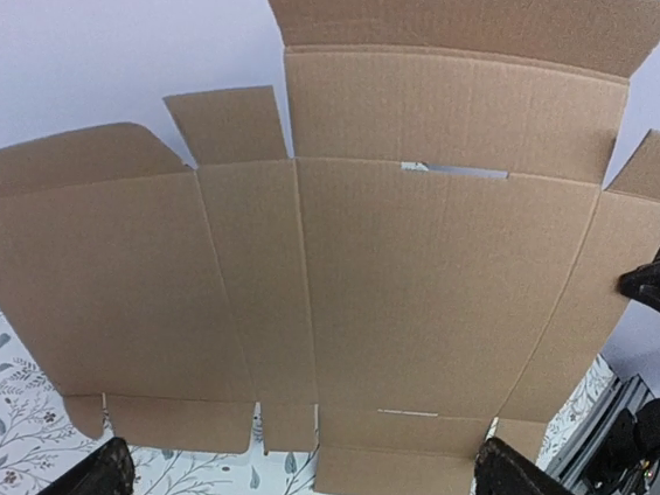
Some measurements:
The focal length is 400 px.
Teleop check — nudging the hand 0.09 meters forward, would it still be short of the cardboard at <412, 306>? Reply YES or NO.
YES

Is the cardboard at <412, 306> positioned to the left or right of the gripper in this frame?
Right

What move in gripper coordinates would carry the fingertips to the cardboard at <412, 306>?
0.074 meters to the right, 0.051 meters down, 0.166 meters forward

